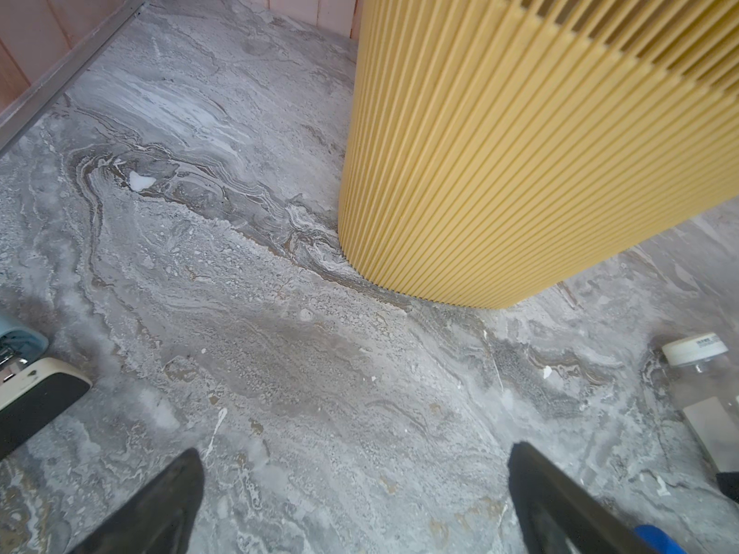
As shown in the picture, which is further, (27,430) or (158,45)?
(158,45)

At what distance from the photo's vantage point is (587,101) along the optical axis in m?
0.113

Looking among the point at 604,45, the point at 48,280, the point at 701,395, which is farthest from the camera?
the point at 701,395

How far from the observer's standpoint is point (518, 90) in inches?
4.55

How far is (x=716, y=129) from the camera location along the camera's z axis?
0.383 feet

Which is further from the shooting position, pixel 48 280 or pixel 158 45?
pixel 158 45

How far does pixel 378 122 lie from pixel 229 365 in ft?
0.586

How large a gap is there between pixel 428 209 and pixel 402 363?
124 millimetres

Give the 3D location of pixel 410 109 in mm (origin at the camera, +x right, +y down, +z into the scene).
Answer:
(18, -70, 142)

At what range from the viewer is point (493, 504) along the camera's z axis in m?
0.223

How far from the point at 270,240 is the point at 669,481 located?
385 mm

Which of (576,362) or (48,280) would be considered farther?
(576,362)

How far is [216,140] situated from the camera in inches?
11.80

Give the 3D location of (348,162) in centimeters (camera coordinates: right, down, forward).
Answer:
(-1.6, -7.7, 22.6)

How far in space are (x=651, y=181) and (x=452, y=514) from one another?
214 millimetres

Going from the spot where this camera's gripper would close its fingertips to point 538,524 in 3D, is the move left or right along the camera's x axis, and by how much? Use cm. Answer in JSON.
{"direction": "right", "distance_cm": 4.9}

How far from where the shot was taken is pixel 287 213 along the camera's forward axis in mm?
284

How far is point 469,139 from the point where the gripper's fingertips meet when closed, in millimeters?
126

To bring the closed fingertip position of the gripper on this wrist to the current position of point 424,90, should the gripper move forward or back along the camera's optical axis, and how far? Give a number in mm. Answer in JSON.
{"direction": "forward", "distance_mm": 40}

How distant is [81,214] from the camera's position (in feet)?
0.775

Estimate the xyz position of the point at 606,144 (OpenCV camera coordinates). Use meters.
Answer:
(0.091, -0.048, 0.126)

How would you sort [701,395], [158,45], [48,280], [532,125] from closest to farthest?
[532,125] → [48,280] → [701,395] → [158,45]

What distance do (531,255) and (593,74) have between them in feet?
0.359

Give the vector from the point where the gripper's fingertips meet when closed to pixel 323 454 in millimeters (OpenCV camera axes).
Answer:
(-27, 60, 116)

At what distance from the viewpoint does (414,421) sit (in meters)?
0.233

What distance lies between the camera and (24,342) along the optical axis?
17.5cm

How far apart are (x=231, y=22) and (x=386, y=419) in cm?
45.8
